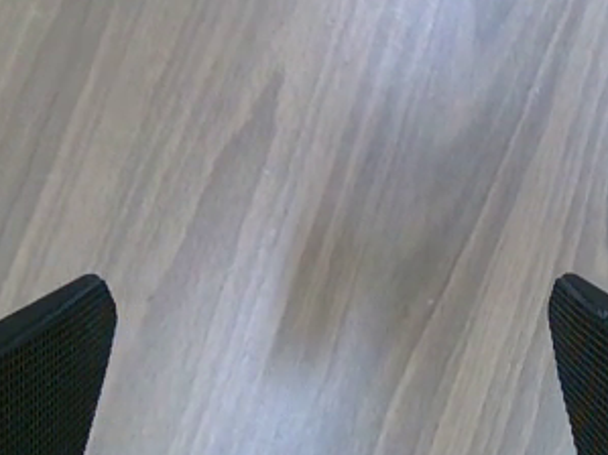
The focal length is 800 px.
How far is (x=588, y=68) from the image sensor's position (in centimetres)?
27.5

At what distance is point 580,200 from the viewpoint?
27.5cm

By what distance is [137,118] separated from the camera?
0.974 ft

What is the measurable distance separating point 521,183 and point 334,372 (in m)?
0.10

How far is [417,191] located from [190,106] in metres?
0.09

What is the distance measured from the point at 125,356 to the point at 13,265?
5.4 cm

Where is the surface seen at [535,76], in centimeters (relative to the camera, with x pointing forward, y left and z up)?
(27.7, -8.3, 5.4)

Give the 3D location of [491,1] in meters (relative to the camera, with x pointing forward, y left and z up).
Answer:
(0.280, -0.067, 0.082)

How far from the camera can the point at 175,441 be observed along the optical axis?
0.961ft

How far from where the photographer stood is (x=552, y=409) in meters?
0.28

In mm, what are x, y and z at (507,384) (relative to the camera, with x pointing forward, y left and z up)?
(278, -72, -55)

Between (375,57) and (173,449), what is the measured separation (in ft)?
0.52

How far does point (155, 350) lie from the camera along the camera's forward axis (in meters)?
0.29

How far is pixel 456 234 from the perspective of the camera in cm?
28.1

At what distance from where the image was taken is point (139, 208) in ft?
0.97

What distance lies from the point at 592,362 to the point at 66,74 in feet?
0.78

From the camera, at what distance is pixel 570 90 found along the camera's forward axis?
0.904 ft

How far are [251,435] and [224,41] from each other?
143 millimetres
